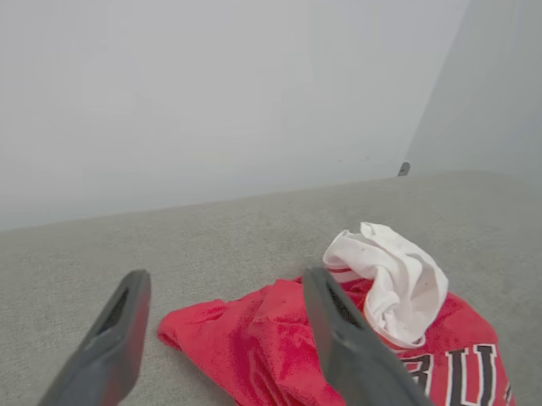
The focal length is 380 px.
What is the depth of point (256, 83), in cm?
56.6
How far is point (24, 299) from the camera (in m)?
0.33
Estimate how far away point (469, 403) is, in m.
0.20
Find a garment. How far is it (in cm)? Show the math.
Pixel: (371, 254)
Edge pixels: (357, 233), (428, 328)
Size in the image = sqrt((428 - 357)^2 + (328 - 233)^2) = 119 px
Physical size ≈ 7.9 cm
Depth = focal length * physical size / size in the image = 380 * 7.9 / 119 = 25.2 cm
